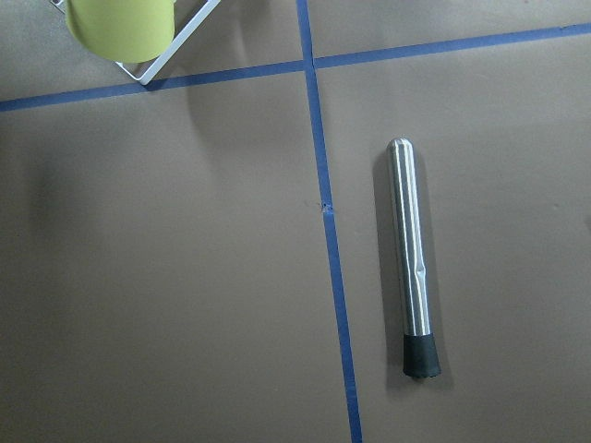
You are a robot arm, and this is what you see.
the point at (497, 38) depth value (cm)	39
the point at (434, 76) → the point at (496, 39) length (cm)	7
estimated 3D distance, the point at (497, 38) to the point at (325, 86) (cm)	16
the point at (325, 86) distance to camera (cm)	40
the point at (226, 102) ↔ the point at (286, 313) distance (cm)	20
